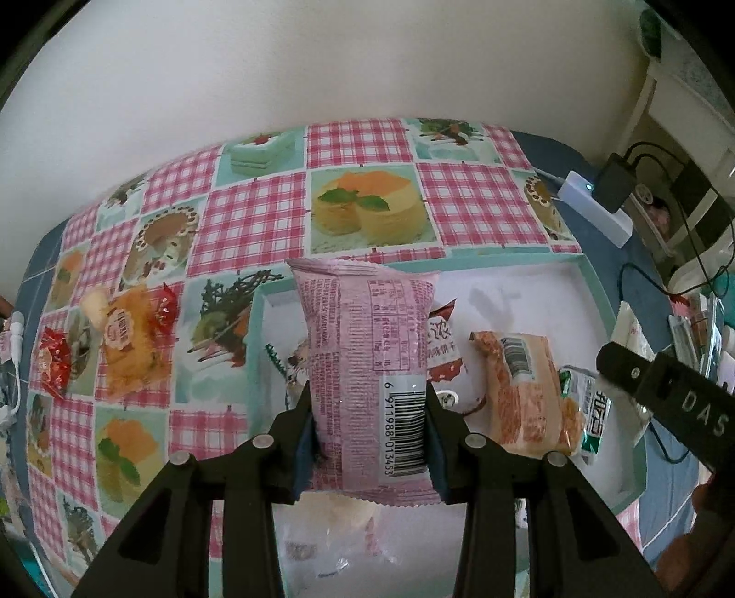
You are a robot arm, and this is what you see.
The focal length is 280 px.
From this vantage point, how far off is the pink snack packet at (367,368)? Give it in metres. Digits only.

0.089

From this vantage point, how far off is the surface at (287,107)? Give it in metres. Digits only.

0.307

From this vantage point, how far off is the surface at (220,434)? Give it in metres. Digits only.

0.179

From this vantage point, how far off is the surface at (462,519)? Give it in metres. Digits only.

0.149

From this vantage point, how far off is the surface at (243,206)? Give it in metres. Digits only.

0.271

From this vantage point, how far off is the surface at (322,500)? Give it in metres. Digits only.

0.158

